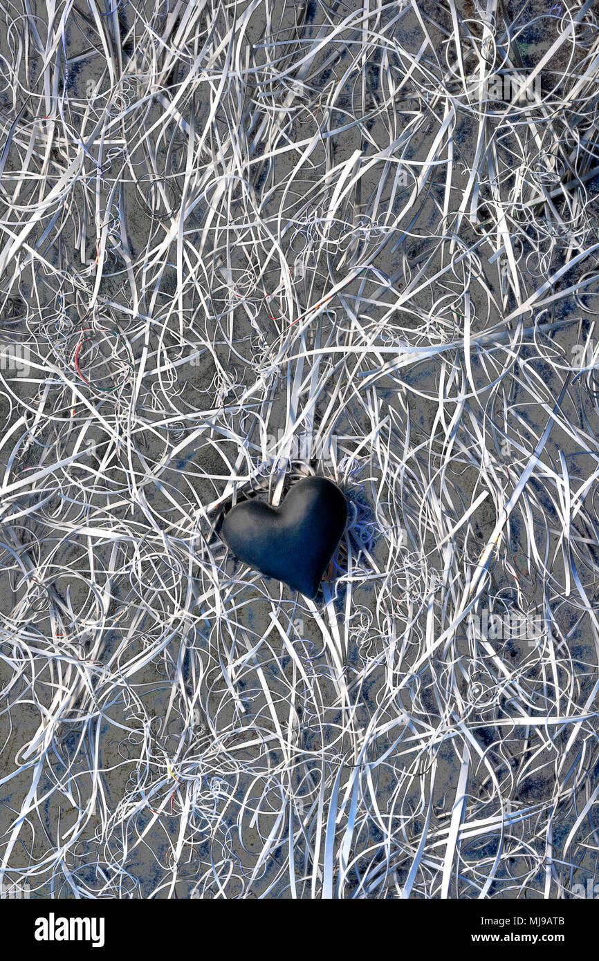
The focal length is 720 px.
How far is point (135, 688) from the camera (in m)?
0.60
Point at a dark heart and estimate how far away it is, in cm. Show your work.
Position in the image: (290, 534)
Edge pixels: (233, 552), (346, 514)
Apparent size = √((346 − 233)² + (552 − 514)²) = 119 px
Physical size ≈ 9.3 cm
Distance = focal length × physical size / apparent size = 720 × 9.3 / 119 = 56.3 cm
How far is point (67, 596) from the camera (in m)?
0.60
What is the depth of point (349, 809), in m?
0.59
